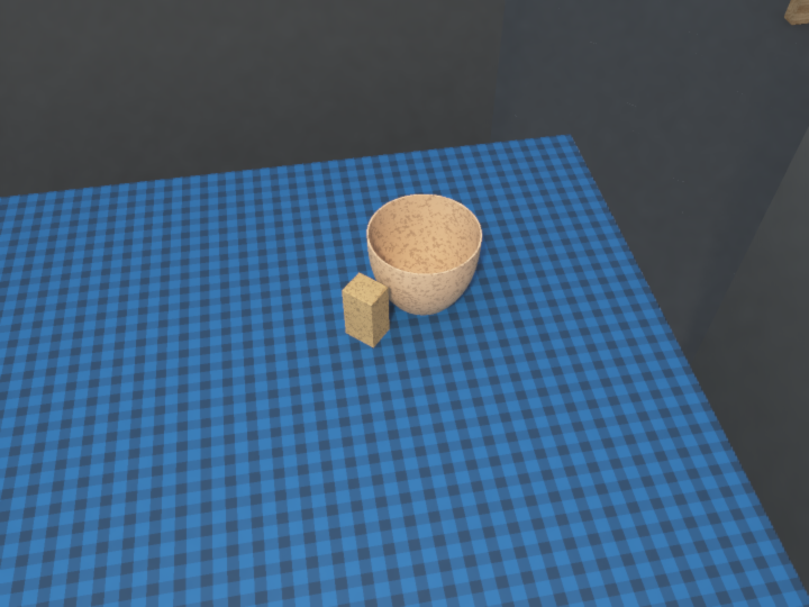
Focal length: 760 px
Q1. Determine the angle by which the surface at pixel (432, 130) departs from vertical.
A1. 0 deg

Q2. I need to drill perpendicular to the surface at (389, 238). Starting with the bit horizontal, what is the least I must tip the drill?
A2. 13 deg

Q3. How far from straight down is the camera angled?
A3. 40 deg

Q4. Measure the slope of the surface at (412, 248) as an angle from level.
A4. 66 deg

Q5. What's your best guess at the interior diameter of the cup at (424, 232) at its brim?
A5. 9.3 cm

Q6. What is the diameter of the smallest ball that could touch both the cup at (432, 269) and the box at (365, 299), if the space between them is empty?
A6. 0.9 cm

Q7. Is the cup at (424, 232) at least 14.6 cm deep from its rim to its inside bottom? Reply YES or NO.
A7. NO

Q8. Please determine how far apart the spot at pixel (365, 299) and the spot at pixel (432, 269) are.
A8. 11.3 cm

